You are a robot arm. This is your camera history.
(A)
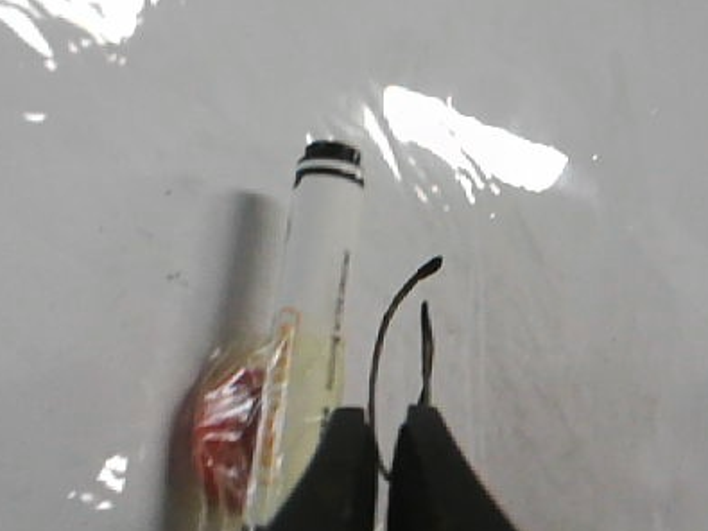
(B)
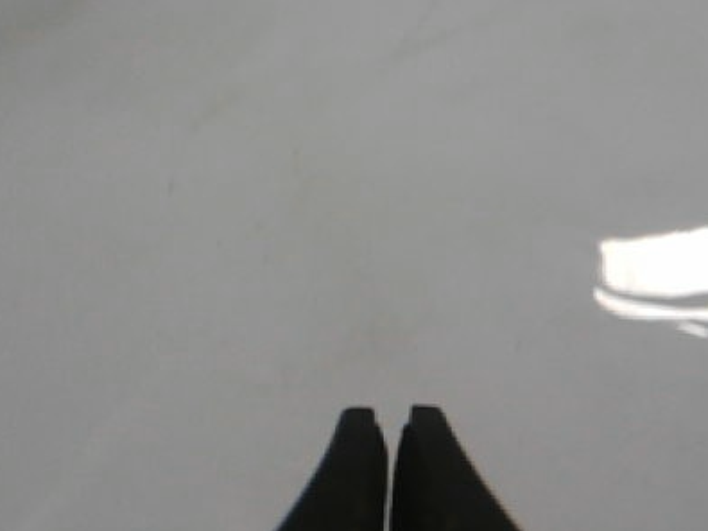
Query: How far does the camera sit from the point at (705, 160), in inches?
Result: 10.0
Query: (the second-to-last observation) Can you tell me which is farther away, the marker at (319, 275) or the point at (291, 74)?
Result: point at (291, 74)
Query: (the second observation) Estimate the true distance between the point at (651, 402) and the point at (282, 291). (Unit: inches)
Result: 4.3
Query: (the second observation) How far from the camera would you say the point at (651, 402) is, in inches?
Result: 9.0
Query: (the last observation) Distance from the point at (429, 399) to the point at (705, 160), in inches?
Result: 4.2
